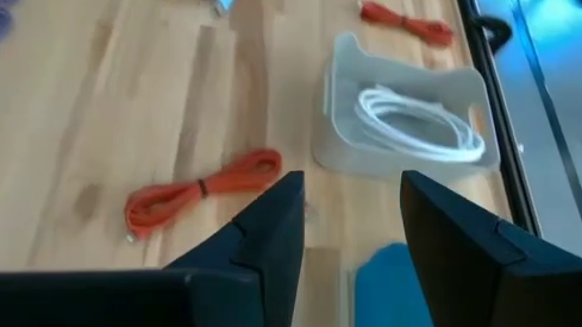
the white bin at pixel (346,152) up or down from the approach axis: down
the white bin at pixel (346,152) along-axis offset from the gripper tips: 0.25m
